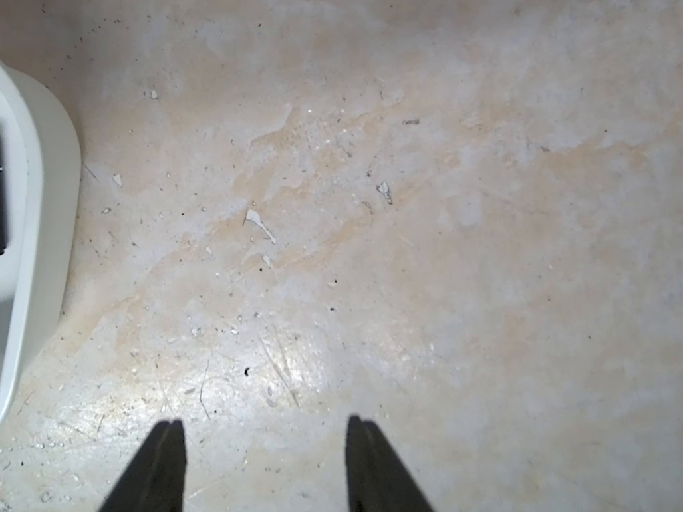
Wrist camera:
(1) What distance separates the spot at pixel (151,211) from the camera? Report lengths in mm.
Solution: 211 mm.
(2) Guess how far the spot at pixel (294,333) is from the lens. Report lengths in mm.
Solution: 239 mm.
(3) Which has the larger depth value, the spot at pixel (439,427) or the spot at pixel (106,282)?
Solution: The spot at pixel (439,427).
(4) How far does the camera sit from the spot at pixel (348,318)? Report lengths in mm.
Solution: 243 mm.
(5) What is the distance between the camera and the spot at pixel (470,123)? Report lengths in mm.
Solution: 232 mm.
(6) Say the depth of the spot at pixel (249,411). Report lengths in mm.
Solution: 244 mm.
